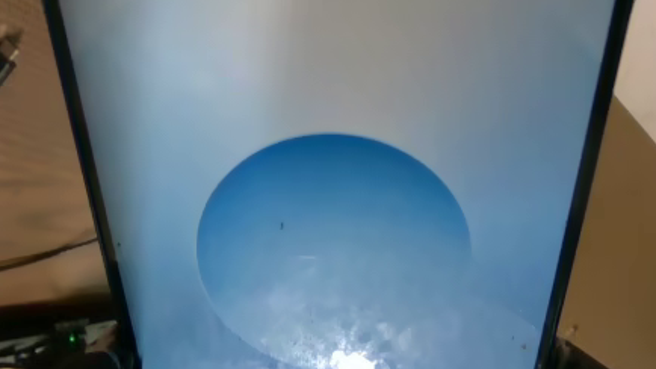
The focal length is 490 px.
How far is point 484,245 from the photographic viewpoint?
0.073 meters

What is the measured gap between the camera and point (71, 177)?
0.329 m

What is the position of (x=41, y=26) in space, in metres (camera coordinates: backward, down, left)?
(-0.216, -0.069, 0.124)

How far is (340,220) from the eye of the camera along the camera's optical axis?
0.242ft

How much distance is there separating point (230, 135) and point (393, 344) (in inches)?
1.69

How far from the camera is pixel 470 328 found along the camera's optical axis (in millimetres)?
79

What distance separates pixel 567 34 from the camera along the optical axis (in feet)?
0.201

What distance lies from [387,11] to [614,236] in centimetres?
90.4

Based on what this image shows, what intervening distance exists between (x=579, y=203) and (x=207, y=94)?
0.180 ft

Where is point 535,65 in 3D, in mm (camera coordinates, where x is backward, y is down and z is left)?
(-63, -15, -27)

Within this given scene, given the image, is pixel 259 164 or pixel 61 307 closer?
pixel 259 164

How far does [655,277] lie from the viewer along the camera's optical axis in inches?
30.97

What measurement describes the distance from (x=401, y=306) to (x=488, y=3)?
1.82 inches

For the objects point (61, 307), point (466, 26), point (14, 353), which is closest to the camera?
point (466, 26)

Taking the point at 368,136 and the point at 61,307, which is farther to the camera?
the point at 61,307

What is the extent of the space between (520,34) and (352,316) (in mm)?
49

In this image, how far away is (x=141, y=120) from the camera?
7.0 centimetres

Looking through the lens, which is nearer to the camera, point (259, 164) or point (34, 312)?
point (259, 164)

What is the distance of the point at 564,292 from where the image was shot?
7.7 centimetres

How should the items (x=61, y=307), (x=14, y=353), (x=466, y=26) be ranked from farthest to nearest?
(x=61, y=307), (x=14, y=353), (x=466, y=26)

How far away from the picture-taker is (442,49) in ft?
0.207

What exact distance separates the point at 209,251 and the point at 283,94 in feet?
0.091

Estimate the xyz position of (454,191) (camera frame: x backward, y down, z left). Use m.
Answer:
(-0.070, 0.001, -0.018)
